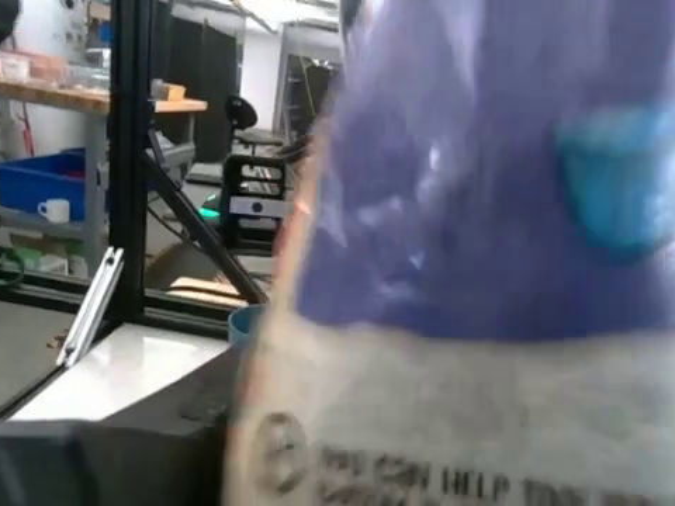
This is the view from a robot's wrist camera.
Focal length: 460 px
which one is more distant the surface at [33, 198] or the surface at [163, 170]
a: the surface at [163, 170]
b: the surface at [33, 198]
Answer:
b
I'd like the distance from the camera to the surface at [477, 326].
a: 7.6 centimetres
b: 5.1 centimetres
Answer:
b
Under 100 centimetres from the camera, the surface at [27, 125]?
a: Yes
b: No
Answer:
b
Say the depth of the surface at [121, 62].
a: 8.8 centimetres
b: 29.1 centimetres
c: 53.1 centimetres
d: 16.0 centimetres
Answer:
c
